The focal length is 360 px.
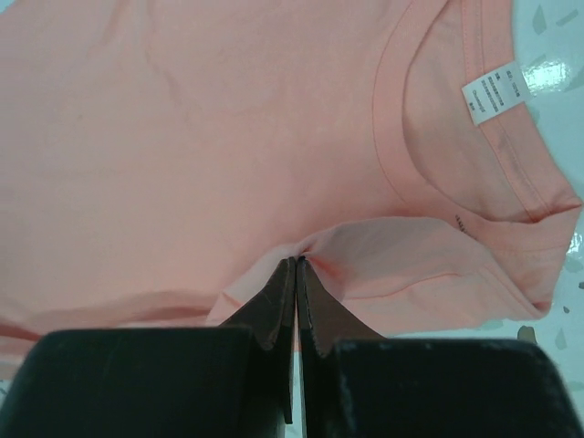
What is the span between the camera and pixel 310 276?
0.395 ft

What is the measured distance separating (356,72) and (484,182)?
113mm

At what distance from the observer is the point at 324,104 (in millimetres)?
254

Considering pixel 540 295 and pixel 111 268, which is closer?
pixel 540 295

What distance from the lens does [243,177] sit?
287mm

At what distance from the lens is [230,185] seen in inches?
11.52

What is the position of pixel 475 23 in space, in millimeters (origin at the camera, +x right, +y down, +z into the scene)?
(107, -122, 215)

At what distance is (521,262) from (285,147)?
183 mm

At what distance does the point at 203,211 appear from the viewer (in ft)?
1.005

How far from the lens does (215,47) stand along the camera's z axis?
0.268m

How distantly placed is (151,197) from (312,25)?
0.640 ft

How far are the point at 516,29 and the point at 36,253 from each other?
0.471 metres

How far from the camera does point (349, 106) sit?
24.9cm

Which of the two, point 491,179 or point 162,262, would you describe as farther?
point 162,262

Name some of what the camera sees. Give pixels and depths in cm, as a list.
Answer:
- white neck tag [493,94]: 22.1 cm

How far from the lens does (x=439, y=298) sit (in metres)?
0.252

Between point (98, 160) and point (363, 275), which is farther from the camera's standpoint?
point (98, 160)

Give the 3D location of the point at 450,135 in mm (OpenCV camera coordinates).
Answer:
(99, -58, 234)
